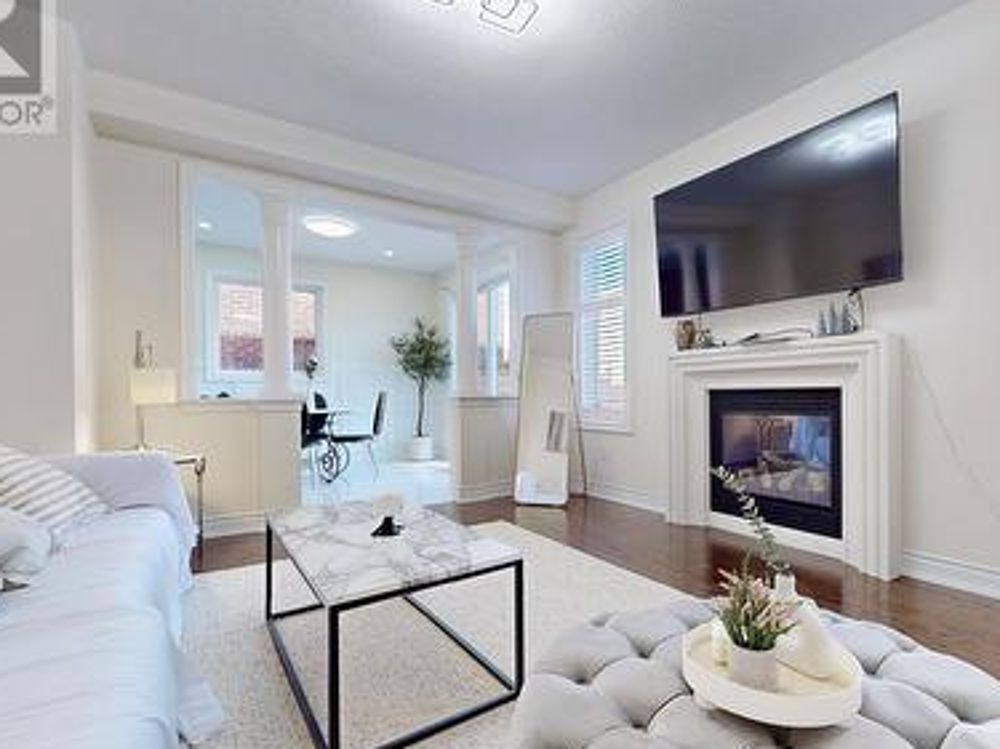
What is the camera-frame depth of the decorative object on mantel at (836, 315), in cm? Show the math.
Edges: (818, 312), (864, 312)
Physical size across the view ≈ 25.6 cm
Size in pixels = 864 − 818 = 46 px
Focal length ≈ 540 px
Depth = focal length × physical size ÷ size in pixels = 540 × 25.6 ÷ 46 = 300.5 cm
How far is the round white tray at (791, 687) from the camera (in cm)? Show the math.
Edges: (680, 663), (862, 697)
Physical size across the view ≈ 30.8 cm
Size in pixels = √((862 − 680)² + (697 − 663)²) = 185 px
Depth = focal length × physical size ÷ size in pixels = 540 × 30.8 ÷ 185 = 89.9 cm
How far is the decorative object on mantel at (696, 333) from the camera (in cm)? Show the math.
Edges: (674, 342), (725, 342)
Physical size across the view ≈ 36.5 cm
Size in pixels = 725 − 674 = 51 px
Depth = focal length × physical size ÷ size in pixels = 540 × 36.5 ÷ 51 = 386.5 cm
